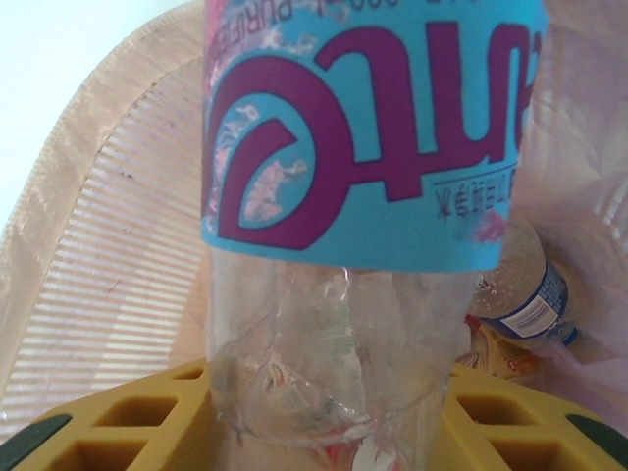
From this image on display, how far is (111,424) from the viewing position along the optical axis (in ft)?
0.219

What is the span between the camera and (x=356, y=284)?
0.197 ft

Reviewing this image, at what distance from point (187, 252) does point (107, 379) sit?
0.295ft

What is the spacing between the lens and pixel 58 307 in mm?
208

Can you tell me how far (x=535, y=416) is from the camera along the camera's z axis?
0.212 feet

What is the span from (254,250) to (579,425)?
59 millimetres

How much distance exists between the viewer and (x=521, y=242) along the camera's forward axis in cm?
20.2

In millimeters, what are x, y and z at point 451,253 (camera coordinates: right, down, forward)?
(22, 3, 61)

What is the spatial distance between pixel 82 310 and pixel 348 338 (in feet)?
0.699

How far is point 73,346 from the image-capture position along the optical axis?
21.9 centimetres

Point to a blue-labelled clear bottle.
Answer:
(363, 128)

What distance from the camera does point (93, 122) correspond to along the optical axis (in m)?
0.183

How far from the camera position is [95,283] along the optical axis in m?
0.222

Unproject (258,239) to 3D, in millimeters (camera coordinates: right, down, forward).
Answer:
(-9, 1, 61)

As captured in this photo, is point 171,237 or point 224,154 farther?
point 171,237

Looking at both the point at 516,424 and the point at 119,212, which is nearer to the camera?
the point at 516,424

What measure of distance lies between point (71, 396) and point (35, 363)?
0.091 feet

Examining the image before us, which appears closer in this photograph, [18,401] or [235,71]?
[235,71]
